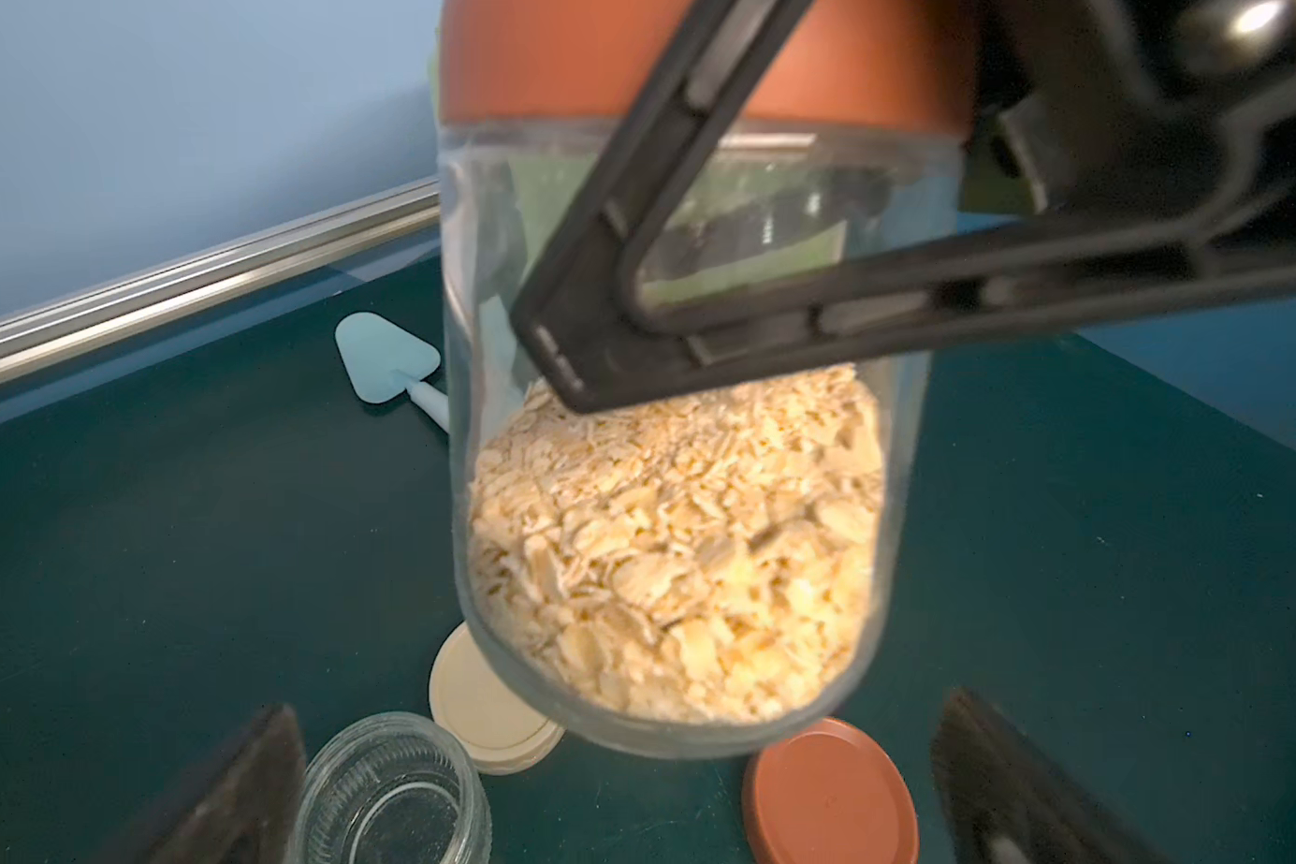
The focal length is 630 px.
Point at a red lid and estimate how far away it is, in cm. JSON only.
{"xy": [824, 798], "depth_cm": 31.2}
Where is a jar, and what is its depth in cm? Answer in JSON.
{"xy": [674, 540], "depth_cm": 8.7}
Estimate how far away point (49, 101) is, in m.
0.39
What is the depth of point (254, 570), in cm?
38.5
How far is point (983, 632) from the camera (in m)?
0.39
